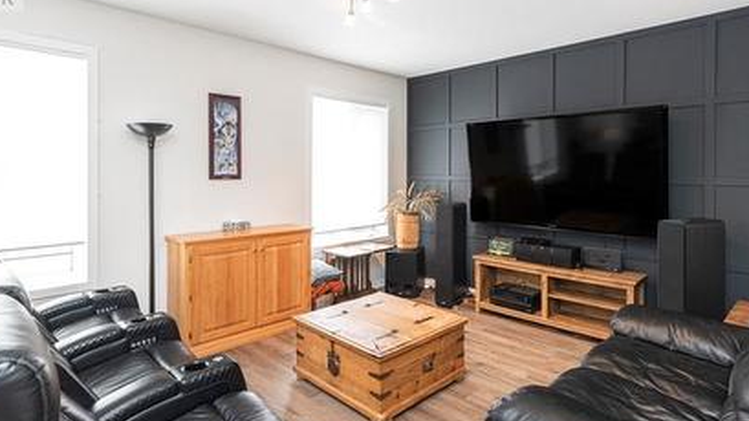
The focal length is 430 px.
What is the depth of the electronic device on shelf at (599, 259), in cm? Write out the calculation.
Endpoints: (581, 257), (622, 260)
Real size ≈ 36.3 cm
Size in pixels = √((622 - 581)² + (260 - 257)²) = 41 px
Depth = focal length · real size / size in pixels = 430 · 36.3 / 41 = 380.7 cm
